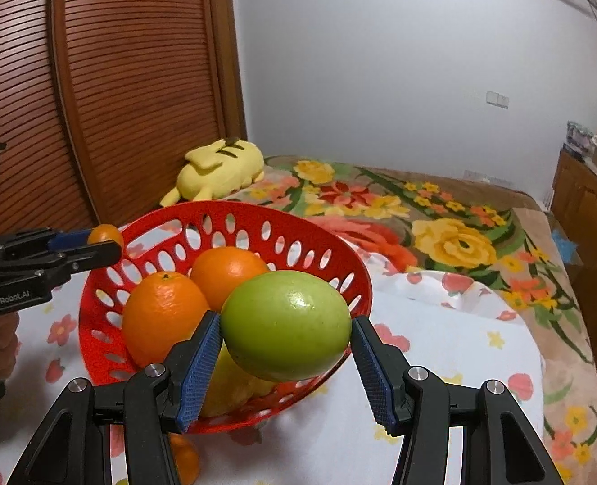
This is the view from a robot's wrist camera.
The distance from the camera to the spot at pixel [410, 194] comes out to 109.6cm.
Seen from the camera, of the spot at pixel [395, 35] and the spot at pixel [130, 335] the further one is the spot at pixel [395, 35].
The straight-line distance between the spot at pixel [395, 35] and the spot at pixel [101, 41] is 169.0cm.
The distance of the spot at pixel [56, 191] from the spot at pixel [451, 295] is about 108.6cm.
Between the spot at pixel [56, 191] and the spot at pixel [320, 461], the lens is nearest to the spot at pixel [320, 461].
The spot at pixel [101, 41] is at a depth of 52.0cm.
